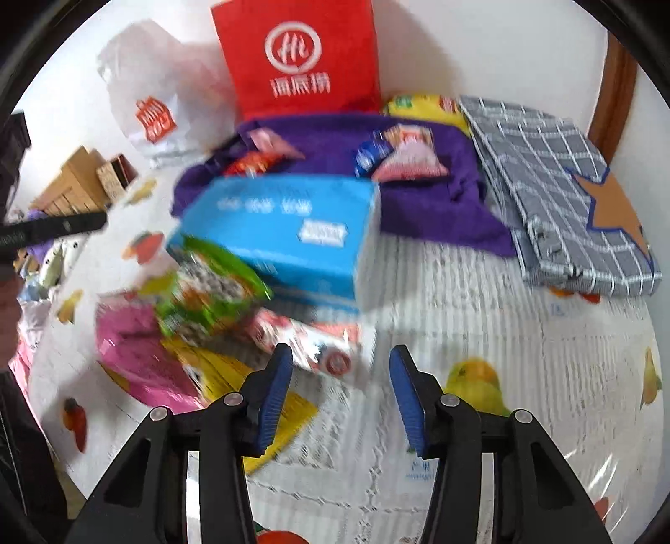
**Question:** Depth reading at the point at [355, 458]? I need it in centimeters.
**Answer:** In this image, the depth of the point at [355, 458] is roughly 12.5 centimetres.

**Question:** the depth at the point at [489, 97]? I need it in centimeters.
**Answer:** The range from the camera to the point at [489, 97] is 31.7 centimetres.

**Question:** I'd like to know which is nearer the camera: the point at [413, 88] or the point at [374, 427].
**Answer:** Measured from the camera, the closer of the point at [413, 88] and the point at [374, 427] is the point at [374, 427].

